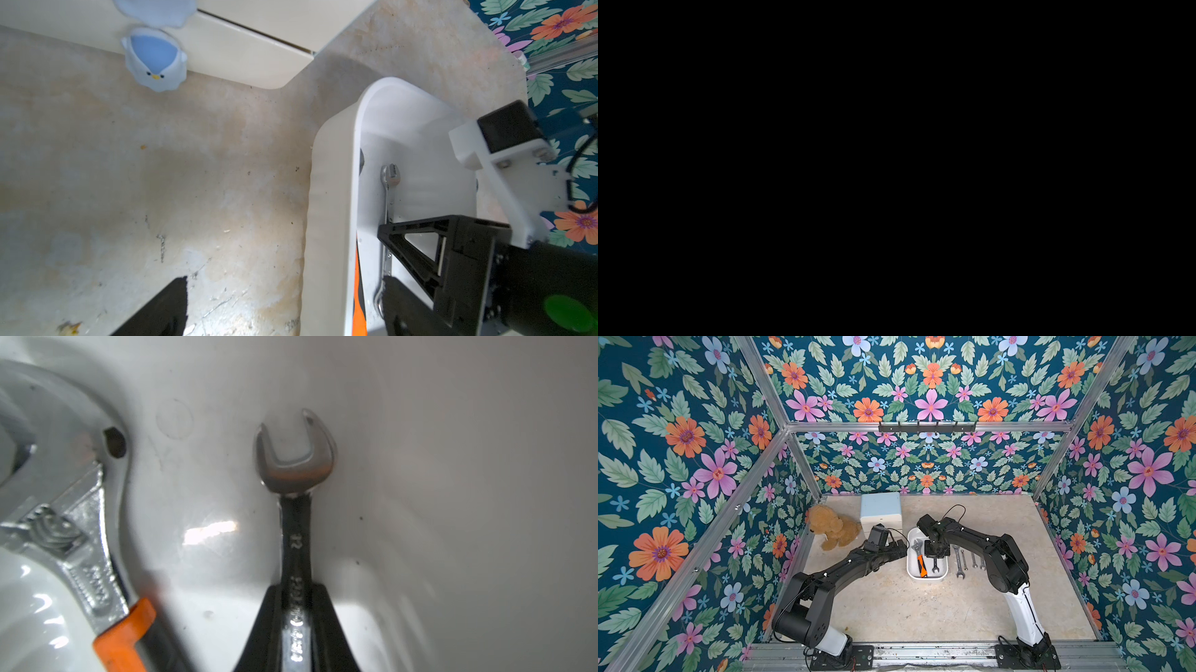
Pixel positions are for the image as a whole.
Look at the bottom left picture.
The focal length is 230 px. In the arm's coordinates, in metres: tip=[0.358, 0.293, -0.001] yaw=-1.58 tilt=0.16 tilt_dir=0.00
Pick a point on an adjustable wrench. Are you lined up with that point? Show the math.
Adjustable wrench: pixel (71, 524)
Spot straight below the gripper: (286, 600)
Gap right in the picture ≈ -0.066 m
Gap up in the picture ≈ 0.041 m
Picture right, in the arm's axes = (cos(yaw), sin(yaw)) = (cos(-1.58), sin(-1.58)) = (-0.009, -1.000)
Picture up, in the arm's axes = (-sin(yaw), cos(yaw)) = (1.000, -0.009)
Move = gap right · picture right + gap up · picture up = -0.066 · (-0.009, -1.000) + 0.041 · (1.000, -0.009) = (0.042, 0.066) m
Goal = tip + move = (0.358, 0.293) + (0.042, 0.066) = (0.400, 0.359) m
Length of the move = √(0.042² + 0.066²) = 0.078 m
Lined up (within 0.02 m)? 0.078 ≥ 0.02, so no
